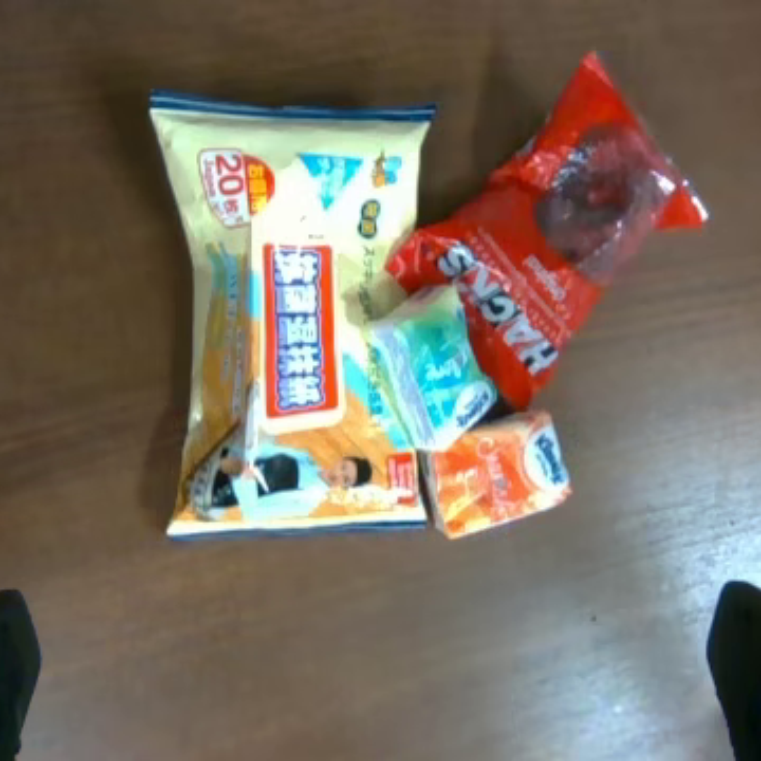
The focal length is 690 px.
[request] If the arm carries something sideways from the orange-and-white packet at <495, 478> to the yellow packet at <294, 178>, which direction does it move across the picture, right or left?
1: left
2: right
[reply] 1
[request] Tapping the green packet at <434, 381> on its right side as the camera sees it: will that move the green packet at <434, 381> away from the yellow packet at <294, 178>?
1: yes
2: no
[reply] 2
